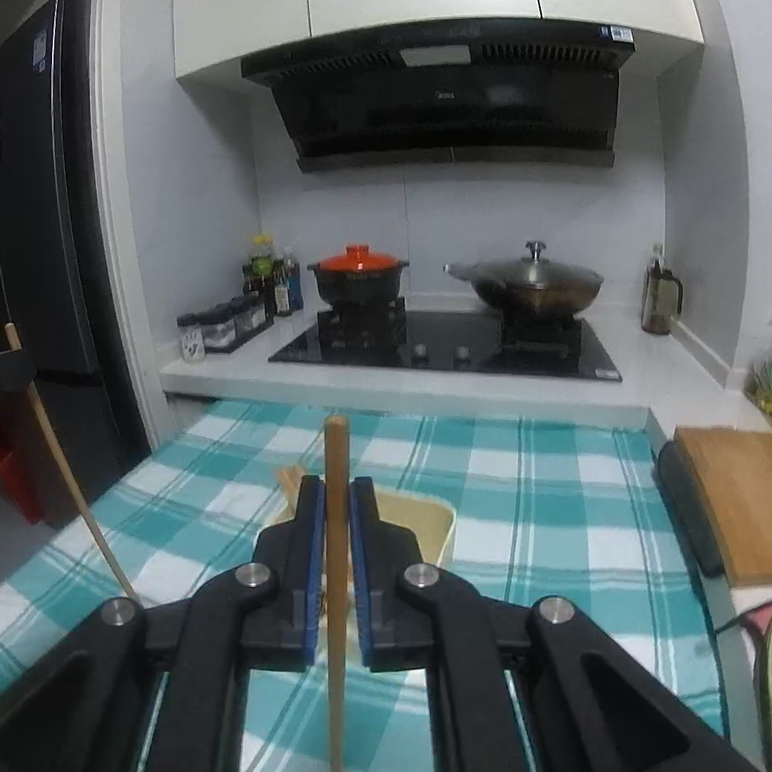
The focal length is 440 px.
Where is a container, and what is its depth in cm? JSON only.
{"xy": [192, 343], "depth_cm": 97.9}
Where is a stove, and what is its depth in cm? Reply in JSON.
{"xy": [386, 337], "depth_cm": 100.5}
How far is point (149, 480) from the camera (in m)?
0.662
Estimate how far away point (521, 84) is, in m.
0.792
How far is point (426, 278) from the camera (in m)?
1.253
